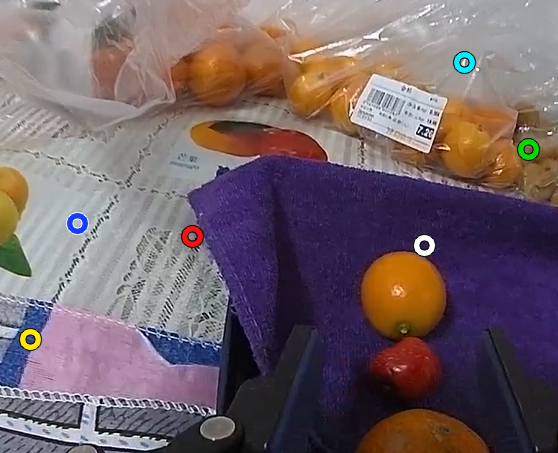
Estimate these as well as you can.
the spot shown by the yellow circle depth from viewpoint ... 159 mm
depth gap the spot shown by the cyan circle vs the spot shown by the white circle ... 76 mm
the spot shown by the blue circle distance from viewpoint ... 209 mm
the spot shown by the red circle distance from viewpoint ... 216 mm
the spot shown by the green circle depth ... 284 mm
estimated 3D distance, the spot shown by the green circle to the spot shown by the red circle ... 227 mm
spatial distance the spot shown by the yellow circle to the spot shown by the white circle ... 176 mm
